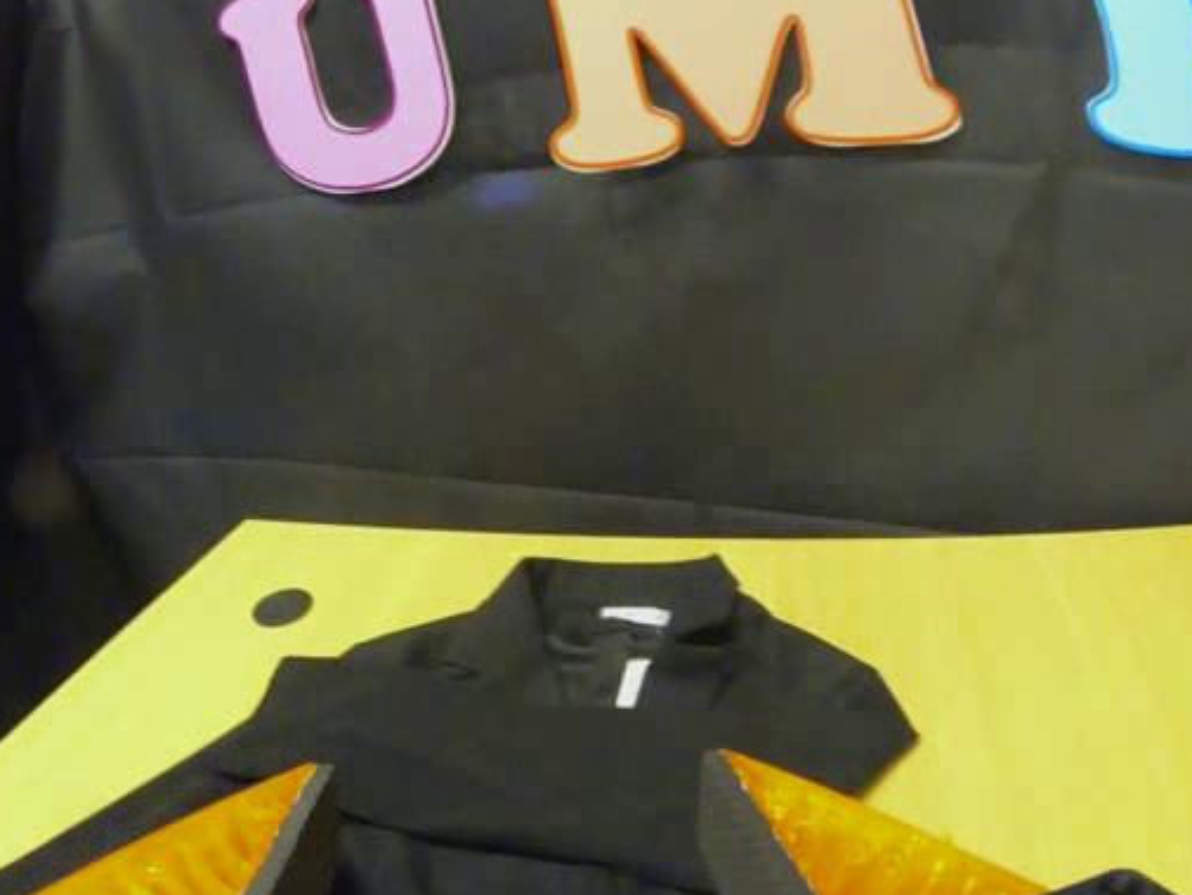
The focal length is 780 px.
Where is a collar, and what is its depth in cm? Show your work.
Position in the image: (553, 596)
Opposite edges: (460, 621), (739, 594)
Apparent size = √((739 − 460)² + (621 − 594)²) = 280 px
True size ≈ 18.9 cm
Depth = focal length × true size / apparent size = 780 × 18.9 / 280 = 52.6 cm
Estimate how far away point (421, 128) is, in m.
0.679
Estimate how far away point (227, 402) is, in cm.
93.2
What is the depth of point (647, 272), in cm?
65.8
